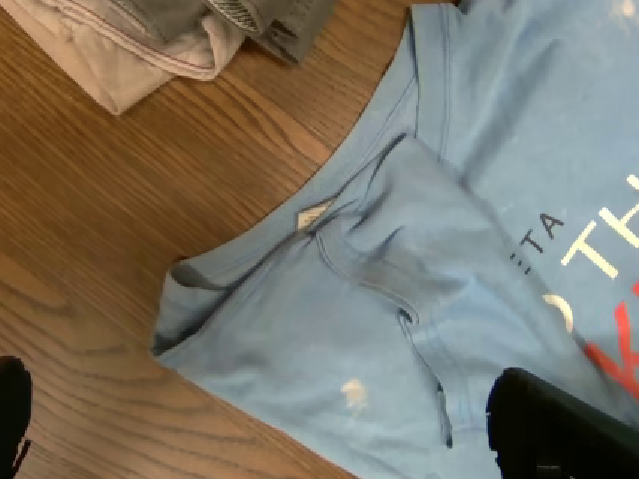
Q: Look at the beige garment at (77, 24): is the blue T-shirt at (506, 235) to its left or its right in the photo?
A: right
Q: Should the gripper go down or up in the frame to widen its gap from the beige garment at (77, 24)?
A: down
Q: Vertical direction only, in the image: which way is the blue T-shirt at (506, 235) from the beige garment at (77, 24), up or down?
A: down
